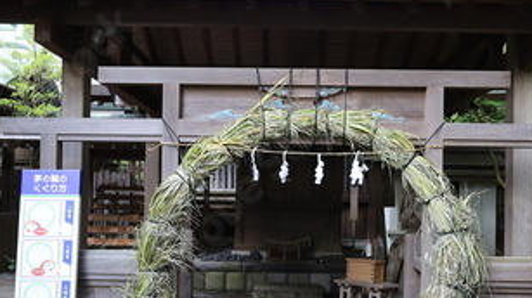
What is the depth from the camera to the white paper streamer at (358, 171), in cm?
411.5
